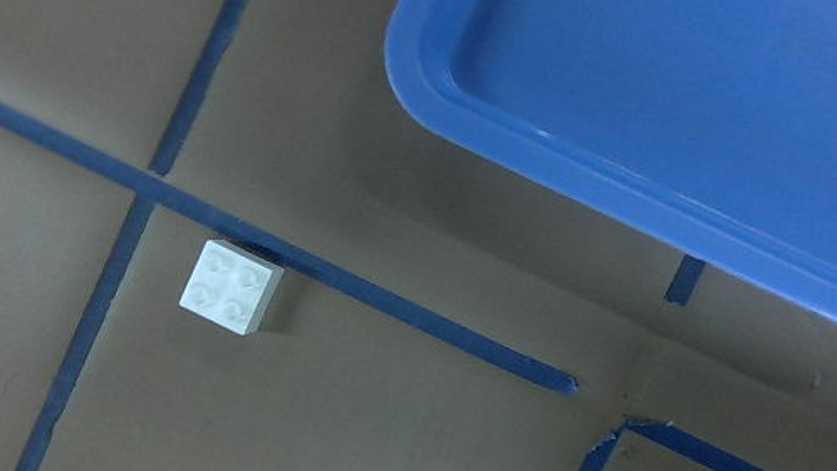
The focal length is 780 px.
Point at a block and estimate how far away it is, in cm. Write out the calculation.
Location: (230, 287)
Opposite edges: (194, 270), (267, 304)
Span in pixels = √((267 - 194)² + (304 - 270)²) = 81 px
True span ≈ 3.2 cm
Depth = focal length · true span / span in pixels = 780 · 3.2 / 81 = 30.8 cm
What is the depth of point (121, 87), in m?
0.324
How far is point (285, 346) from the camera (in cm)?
32.9
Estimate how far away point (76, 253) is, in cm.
32.8
